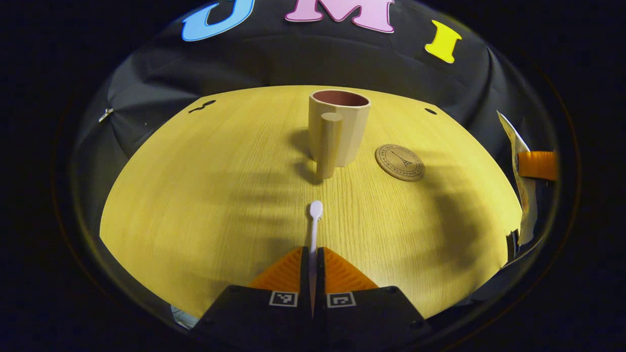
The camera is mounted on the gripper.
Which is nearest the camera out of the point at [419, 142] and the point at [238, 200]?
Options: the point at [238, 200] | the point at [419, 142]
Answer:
the point at [238, 200]
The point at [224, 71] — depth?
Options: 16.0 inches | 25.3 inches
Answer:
16.0 inches
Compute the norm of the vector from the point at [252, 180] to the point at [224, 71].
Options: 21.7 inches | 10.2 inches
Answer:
21.7 inches
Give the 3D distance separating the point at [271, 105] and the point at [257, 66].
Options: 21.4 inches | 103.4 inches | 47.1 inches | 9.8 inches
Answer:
9.8 inches
